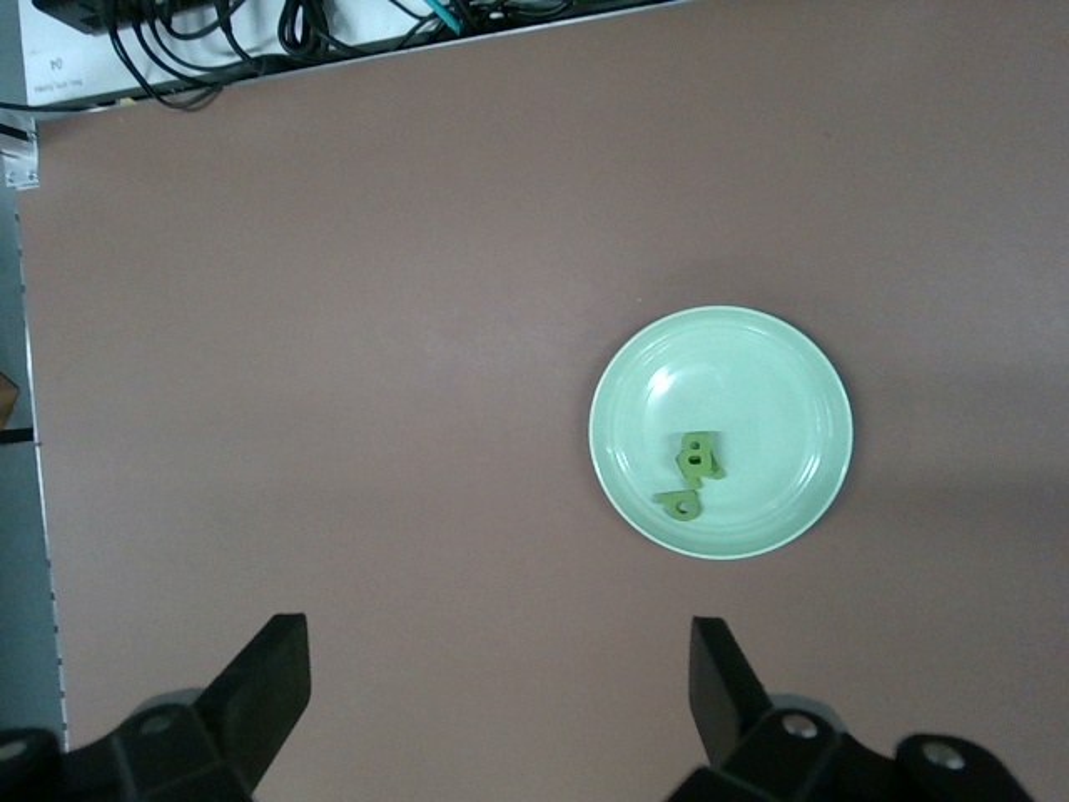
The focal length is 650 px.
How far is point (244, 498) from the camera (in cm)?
66.4
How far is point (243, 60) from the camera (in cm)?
61.5
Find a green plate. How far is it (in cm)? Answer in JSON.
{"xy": [729, 371], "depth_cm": 51.9}
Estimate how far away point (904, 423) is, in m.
0.491
